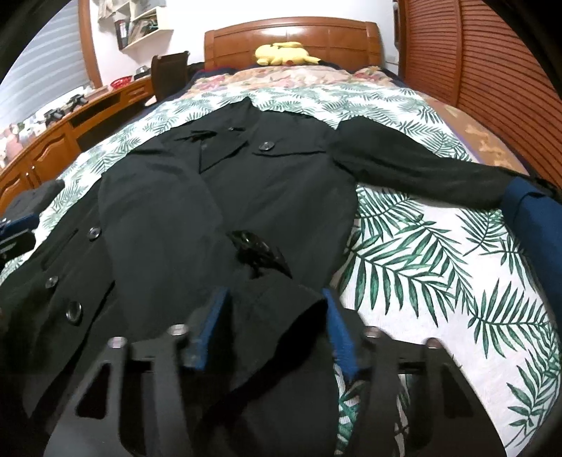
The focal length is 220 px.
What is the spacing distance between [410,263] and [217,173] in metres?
0.260

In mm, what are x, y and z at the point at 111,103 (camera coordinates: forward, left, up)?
(1044, 1216, 964)

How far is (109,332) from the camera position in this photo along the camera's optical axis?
0.120m

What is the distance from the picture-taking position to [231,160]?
0.312m

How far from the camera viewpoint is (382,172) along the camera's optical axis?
0.228 meters

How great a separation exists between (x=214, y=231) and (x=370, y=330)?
0.468 ft

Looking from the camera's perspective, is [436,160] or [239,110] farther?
[239,110]

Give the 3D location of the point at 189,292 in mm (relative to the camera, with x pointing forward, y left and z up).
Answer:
(136, 58, -41)

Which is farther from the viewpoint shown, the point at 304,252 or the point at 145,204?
the point at 145,204

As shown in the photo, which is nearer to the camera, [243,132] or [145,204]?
[145,204]

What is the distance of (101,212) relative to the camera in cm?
22.0

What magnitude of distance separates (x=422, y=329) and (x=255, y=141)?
1.106 ft

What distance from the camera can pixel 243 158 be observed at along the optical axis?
1.014ft

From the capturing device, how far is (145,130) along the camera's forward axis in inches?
22.12

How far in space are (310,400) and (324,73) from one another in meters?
1.461

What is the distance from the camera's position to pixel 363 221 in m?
0.204

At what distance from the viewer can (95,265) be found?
167 mm

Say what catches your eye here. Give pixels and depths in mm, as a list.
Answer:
- bed [439, 267]: 144 mm
